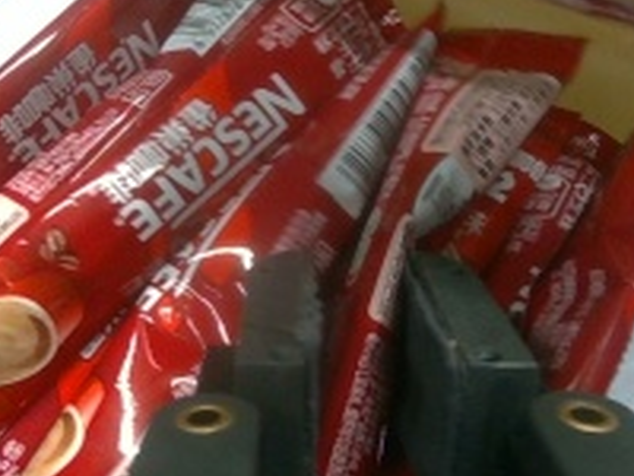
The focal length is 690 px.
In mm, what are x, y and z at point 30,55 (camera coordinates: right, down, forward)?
(-51, -32, 121)

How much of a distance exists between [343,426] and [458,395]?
1.7 centimetres

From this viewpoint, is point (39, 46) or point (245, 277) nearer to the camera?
point (245, 277)

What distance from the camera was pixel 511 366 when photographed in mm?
71

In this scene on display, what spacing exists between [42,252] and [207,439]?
0.164 feet

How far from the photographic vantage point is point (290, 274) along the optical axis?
0.088m

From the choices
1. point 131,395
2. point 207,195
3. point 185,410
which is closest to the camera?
point 185,410

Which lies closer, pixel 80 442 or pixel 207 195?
pixel 80 442

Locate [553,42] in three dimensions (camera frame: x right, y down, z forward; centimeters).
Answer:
(4.2, -3.5, 12.6)

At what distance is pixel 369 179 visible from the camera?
11.0cm

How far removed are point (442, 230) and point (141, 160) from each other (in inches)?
1.90

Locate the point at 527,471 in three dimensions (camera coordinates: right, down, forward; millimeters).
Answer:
(21, 23, 67)

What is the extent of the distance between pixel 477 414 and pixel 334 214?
0.037m

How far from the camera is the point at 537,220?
12.3 centimetres

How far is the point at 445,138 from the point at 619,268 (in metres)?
0.037

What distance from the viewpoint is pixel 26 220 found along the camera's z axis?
0.109 meters

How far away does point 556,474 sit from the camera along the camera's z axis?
6.1cm

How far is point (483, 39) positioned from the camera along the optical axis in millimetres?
132

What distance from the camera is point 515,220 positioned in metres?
0.124

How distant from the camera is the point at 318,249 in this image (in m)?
0.096

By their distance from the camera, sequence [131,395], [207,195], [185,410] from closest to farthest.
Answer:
[185,410], [131,395], [207,195]
